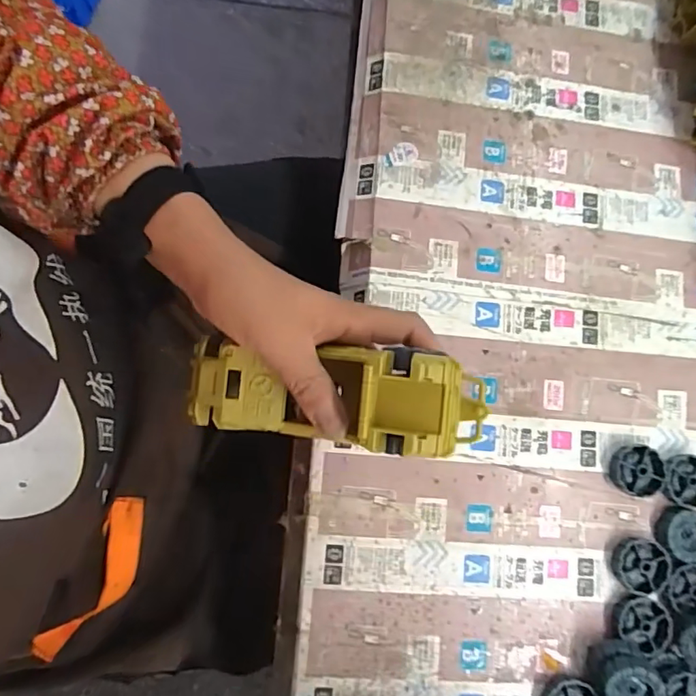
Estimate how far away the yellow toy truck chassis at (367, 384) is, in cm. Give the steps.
Edge pixels: (191, 374), (488, 412)
Physical size ≈ 16.7 cm
Size in the image = √((488 - 191)² + (412 - 374)²) = 299 px
Focal length ≈ 520 px
Depth = focal length · physical size / size in the image = 520 · 16.7 / 299 = 29.0 cm
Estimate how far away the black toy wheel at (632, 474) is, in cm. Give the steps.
Edge pixels: (607, 471), (664, 471)
Physical size ≈ 4.4 cm
Size in the image = 664 - 607 = 57 px
Depth = focal length · physical size / size in the image = 520 · 4.4 / 57 = 40.1 cm
